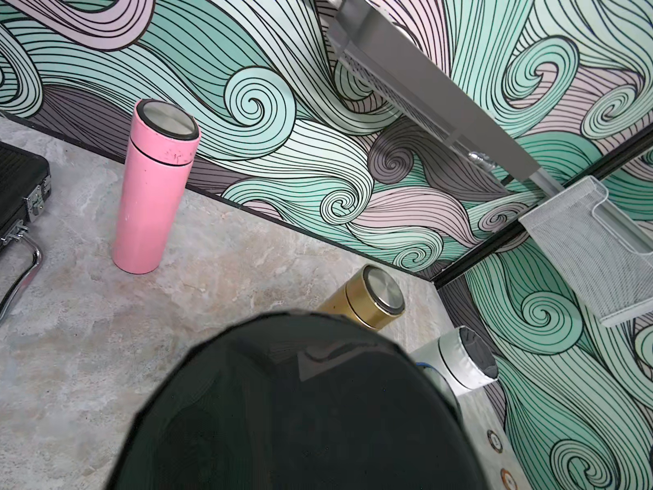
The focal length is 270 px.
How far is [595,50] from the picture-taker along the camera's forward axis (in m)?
0.54

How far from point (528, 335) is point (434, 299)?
0.23 meters

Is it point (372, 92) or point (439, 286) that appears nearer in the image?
point (372, 92)

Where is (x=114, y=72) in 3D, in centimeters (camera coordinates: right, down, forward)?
(-34.2, -26.1, 41.1)

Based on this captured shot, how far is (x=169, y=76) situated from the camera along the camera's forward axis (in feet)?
1.43

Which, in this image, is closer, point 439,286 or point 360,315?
point 360,315

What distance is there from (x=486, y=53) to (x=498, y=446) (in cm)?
74.1

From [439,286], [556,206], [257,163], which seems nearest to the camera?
[257,163]

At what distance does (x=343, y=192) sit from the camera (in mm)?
677

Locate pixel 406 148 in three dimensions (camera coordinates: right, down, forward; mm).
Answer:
(171, -196, 627)

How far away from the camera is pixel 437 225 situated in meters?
0.82

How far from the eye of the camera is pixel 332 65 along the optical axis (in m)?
0.48

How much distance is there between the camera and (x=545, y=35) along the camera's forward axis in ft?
1.67

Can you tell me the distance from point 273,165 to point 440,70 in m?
0.34

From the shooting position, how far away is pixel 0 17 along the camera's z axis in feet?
1.11

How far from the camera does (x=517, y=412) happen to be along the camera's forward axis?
735 mm

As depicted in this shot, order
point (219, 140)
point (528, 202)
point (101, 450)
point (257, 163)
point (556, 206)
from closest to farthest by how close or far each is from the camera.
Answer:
point (101, 450) → point (219, 140) → point (257, 163) → point (556, 206) → point (528, 202)

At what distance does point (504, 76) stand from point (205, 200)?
0.61 metres

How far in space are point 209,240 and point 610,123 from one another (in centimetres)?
86.2

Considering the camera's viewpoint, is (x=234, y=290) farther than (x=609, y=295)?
No

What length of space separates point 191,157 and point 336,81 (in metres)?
0.33

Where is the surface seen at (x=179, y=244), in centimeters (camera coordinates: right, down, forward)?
(-25.2, -0.1, 44.4)

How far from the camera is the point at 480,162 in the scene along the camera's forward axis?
1.550 ft
